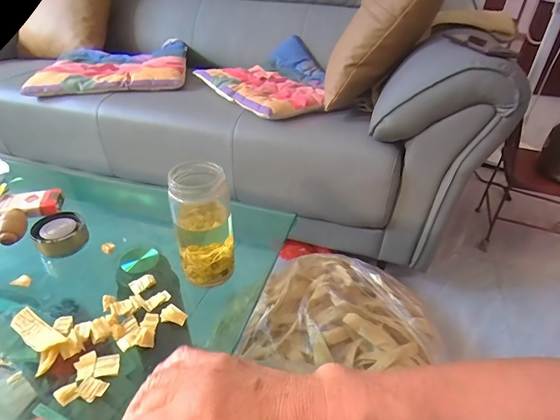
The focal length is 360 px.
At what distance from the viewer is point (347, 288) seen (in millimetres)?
846

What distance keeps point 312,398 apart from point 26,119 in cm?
121.4

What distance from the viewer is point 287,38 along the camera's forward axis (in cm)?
121.0

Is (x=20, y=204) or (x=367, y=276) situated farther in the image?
(x=367, y=276)

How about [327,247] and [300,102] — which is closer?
[300,102]

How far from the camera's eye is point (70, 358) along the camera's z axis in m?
0.387

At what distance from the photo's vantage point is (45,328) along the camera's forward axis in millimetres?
408

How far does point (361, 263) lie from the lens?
0.954 metres

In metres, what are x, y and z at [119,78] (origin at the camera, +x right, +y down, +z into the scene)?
(-0.462, -0.379, 1.036)

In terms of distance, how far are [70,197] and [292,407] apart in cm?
95.3

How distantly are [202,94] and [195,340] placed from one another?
2.200 feet

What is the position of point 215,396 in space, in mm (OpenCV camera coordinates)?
(-41, 119, 228)

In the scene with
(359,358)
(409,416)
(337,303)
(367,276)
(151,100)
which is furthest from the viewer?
(151,100)

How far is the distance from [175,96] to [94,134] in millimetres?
259

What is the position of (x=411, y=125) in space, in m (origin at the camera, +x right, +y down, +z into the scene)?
(0.281, -0.182, 0.769)

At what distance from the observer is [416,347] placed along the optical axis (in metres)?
0.746

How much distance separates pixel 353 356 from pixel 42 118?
3.539 ft

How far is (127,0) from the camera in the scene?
4.351 feet

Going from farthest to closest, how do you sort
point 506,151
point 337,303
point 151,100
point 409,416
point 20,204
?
point 506,151
point 151,100
point 337,303
point 20,204
point 409,416

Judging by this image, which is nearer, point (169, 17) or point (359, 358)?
point (359, 358)

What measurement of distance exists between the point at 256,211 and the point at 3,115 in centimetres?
95.0

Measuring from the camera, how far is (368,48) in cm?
81.6

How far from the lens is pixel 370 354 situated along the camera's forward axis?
722mm
